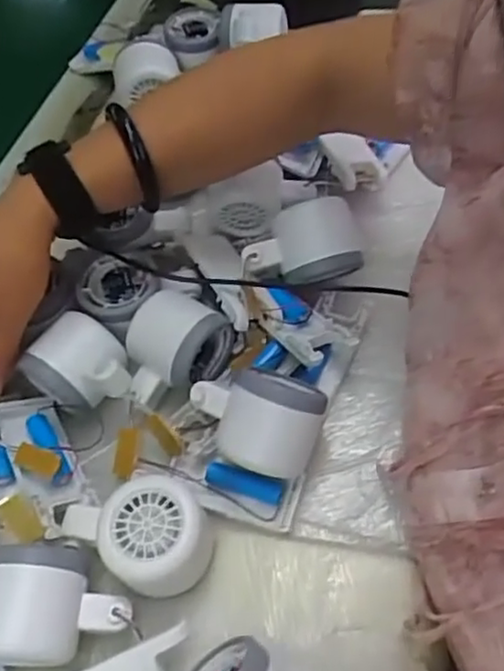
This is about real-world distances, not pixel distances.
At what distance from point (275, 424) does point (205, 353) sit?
8.6cm

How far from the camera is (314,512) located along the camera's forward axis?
0.41m

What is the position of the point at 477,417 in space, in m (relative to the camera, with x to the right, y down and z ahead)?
(0.114, 0.041, 0.332)

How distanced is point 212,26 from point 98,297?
303 millimetres

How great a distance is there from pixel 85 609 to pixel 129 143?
0.876 ft

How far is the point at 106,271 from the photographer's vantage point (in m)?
0.47

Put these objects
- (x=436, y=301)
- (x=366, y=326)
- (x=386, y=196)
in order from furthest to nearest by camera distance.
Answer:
1. (x=386, y=196)
2. (x=366, y=326)
3. (x=436, y=301)

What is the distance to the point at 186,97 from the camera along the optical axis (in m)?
0.39

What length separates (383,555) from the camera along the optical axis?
390 mm

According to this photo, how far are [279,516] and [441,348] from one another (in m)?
0.14

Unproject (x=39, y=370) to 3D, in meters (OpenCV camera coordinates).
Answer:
(-0.135, 0.022, 0.422)

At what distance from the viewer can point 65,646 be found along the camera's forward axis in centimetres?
35.1

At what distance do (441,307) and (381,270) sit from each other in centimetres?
14.1

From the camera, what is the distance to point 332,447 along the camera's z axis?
428 millimetres

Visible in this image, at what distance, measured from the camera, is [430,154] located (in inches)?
14.15

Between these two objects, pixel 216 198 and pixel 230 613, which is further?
pixel 216 198

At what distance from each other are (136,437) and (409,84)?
0.27 metres

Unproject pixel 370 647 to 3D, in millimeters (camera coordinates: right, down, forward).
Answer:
(66, 174, 370)

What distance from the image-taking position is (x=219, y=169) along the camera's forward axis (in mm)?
431

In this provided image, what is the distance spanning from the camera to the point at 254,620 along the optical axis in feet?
1.25

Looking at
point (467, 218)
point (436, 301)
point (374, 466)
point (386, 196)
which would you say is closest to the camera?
point (467, 218)

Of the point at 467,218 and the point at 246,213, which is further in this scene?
the point at 246,213

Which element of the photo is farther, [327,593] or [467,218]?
[327,593]
